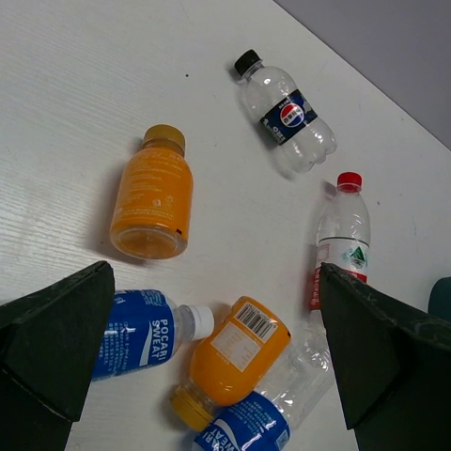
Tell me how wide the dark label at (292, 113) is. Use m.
0.052 m
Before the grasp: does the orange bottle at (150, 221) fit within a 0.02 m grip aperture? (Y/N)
N
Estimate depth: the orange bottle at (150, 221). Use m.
0.276 m
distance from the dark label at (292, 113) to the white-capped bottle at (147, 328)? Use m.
0.287 m
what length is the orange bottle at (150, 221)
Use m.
0.123 m
